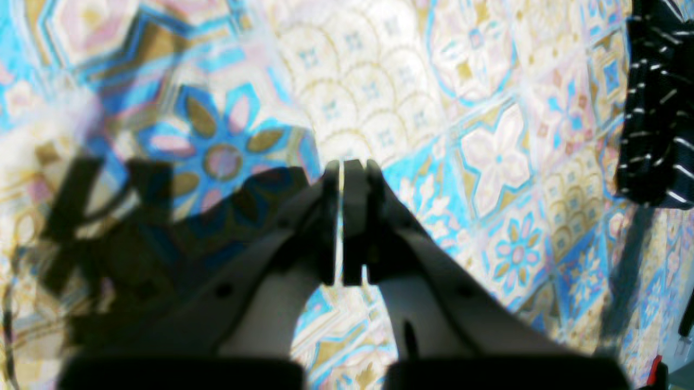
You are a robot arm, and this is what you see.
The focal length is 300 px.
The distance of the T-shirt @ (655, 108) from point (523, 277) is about 25.0 cm.
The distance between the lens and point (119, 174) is 12.1 cm.
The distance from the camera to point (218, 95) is 13.4 cm.
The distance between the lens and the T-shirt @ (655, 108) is 31.3 cm.
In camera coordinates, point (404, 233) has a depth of 8.2 cm.
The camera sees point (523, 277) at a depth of 26.1 cm.
